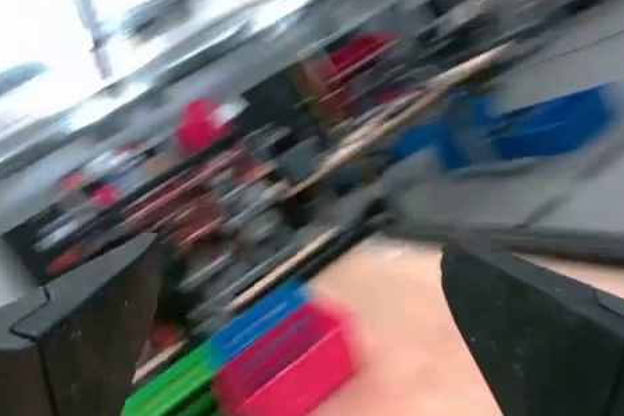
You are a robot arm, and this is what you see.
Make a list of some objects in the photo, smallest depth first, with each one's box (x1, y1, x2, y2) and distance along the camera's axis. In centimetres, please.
1. red plastic basket: [214, 303, 358, 416], 43.3 cm
2. blue plastic basket: [210, 283, 307, 366], 60.2 cm

